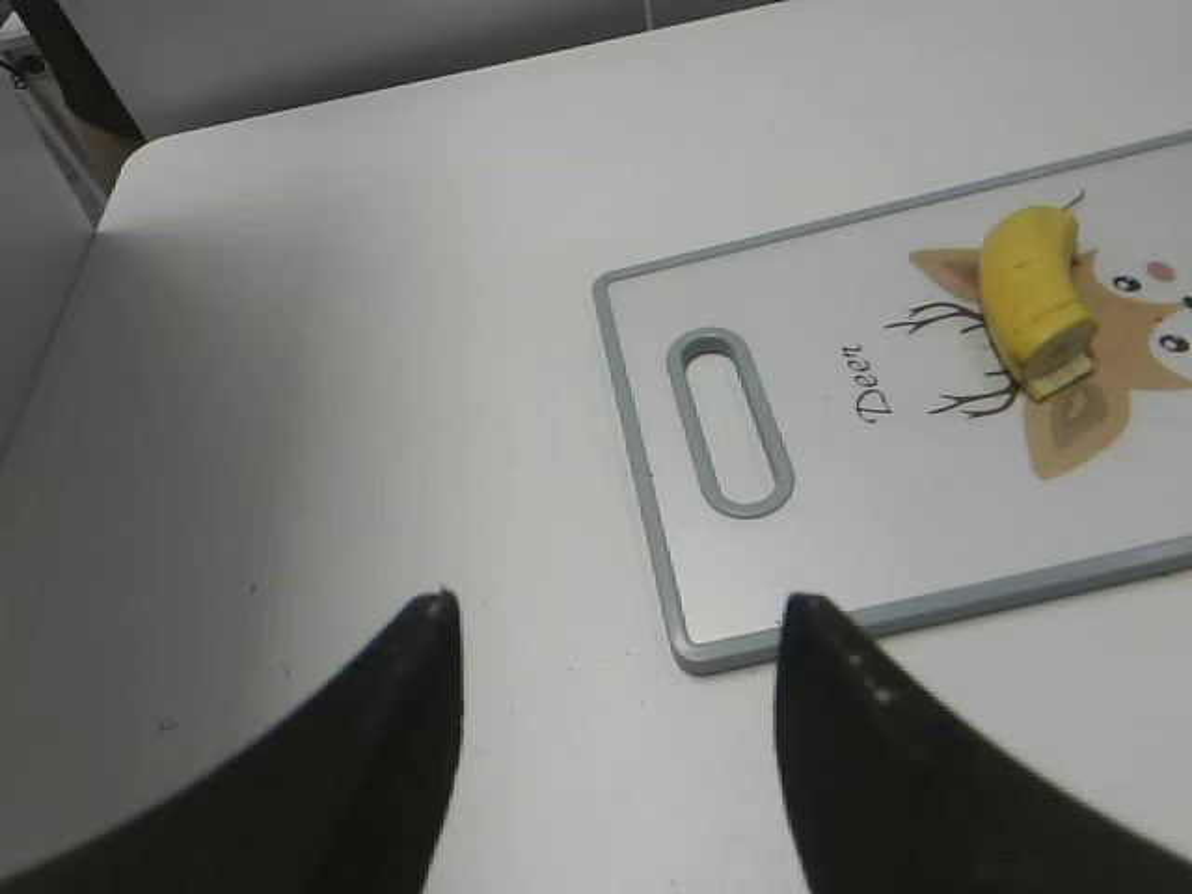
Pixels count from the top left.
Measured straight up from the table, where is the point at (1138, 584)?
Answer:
0.000 metres
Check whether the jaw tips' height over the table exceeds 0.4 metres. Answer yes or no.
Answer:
No
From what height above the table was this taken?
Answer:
0.331 metres
